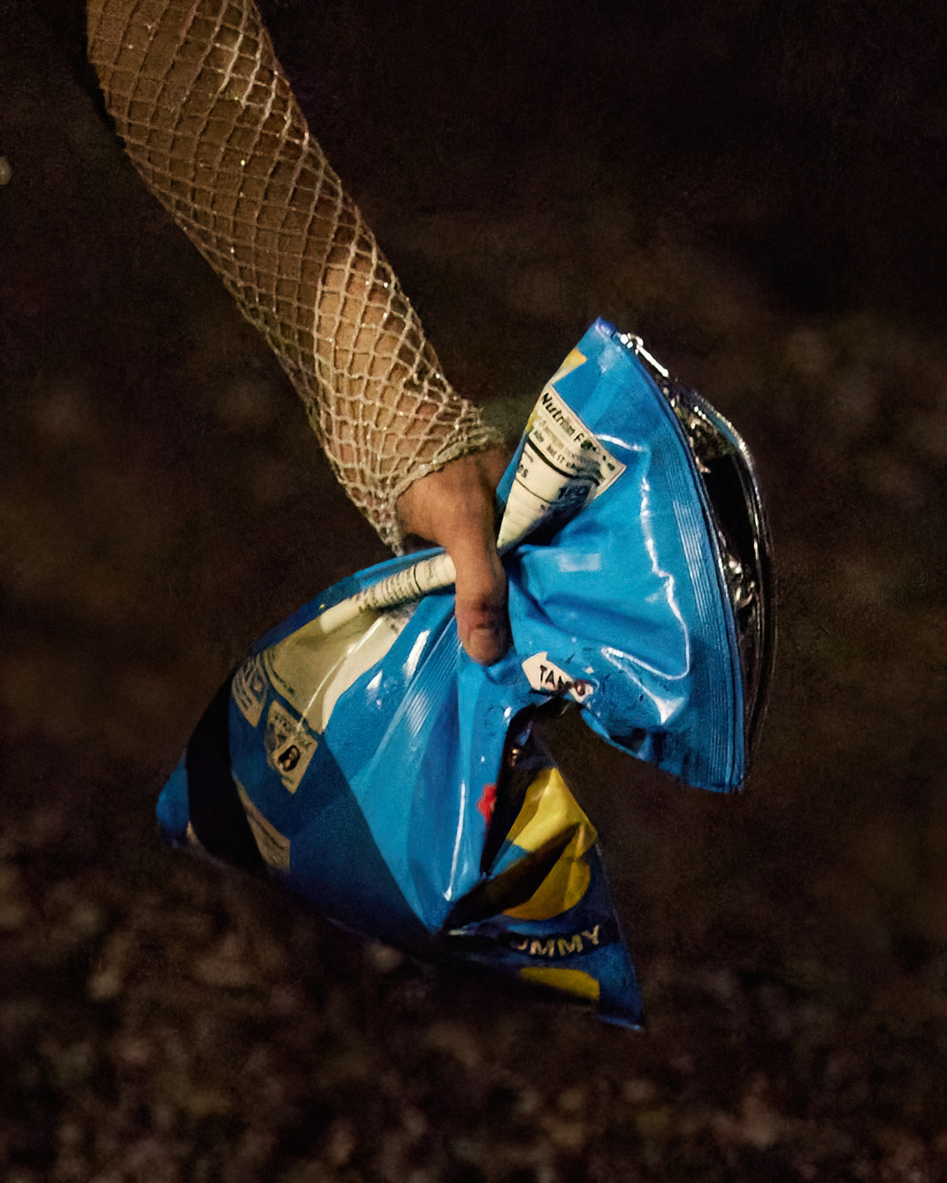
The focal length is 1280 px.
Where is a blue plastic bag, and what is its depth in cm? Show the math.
Pixel: (457, 733)
Edges: (310, 903), (741, 443)
Apparent size = √((741 − 310)² + (903 − 443)²) = 630 px
Actual size ≈ 22.0 cm
Depth = focal length × actual size ÷ apparent size = 1280 × 22.0 ÷ 630 = 44.7 cm
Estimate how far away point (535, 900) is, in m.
0.471
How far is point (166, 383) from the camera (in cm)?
59.8
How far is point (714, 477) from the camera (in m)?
0.370
